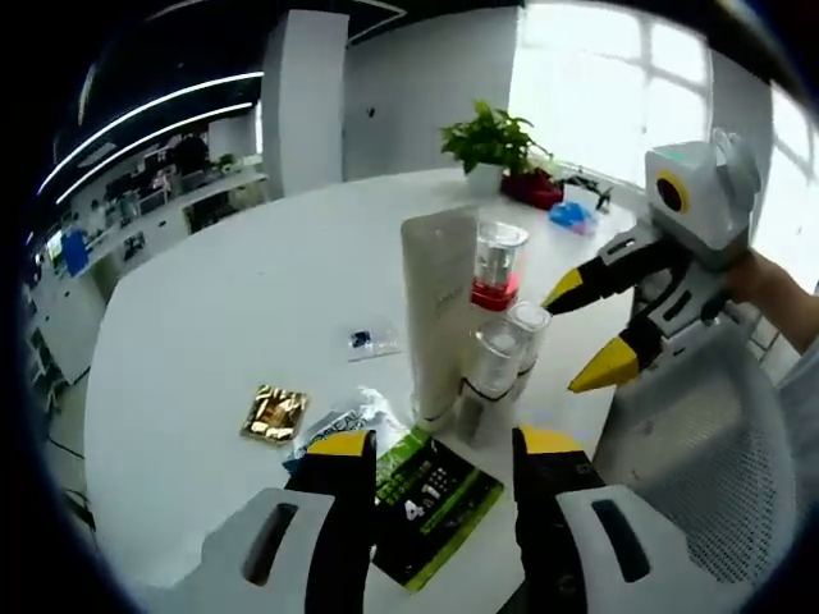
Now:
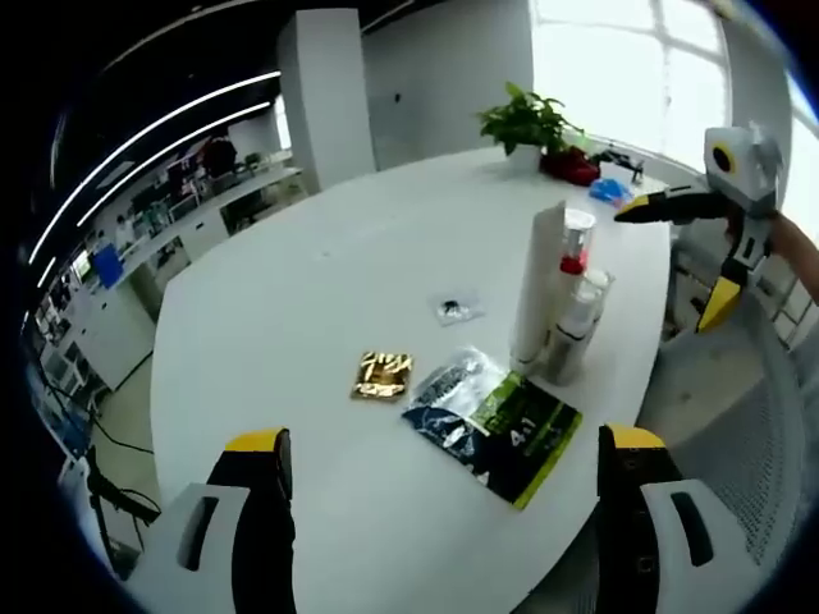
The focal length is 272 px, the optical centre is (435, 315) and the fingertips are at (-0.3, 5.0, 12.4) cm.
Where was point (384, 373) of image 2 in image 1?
[276, 412]
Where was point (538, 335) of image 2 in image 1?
[444, 386]
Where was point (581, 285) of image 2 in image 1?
[499, 329]
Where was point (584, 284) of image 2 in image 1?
[504, 327]
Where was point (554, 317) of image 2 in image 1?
[463, 367]
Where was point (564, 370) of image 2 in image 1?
[480, 432]
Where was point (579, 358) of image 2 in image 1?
[500, 418]
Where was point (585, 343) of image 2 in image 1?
[508, 400]
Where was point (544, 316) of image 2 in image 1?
[451, 362]
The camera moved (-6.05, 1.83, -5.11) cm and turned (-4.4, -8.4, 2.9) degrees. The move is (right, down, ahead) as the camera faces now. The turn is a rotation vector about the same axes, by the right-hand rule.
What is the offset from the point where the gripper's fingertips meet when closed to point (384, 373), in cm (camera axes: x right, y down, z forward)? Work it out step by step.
In image 1: (276, 412)
Lens distortion: too large to triangulate
Estimated depth ≈ 30.1 cm
Right of the camera ≈ -5.8 cm
Down from the camera ≈ 6.7 cm
From the fingertips = (right, down, depth) - fingertips = (-5.8, 6.7, 30.1) - (-0.3, 5.0, 12.4) = (-5.5, 1.7, 17.7) cm
Between the fingers? no
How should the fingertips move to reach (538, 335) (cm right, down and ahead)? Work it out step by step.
In image 1: (444, 386)
Lens distortion: too large to triangulate
Estimated depth ≈ 23.1 cm
Right of the camera ≈ 9.2 cm
Down from the camera ≈ 1.8 cm
From the fingertips = (right, down, depth) - fingertips = (9.2, 1.8, 23.1) - (-0.3, 5.0, 12.4) = (9.5, -3.2, 10.7) cm
Between the fingers? no
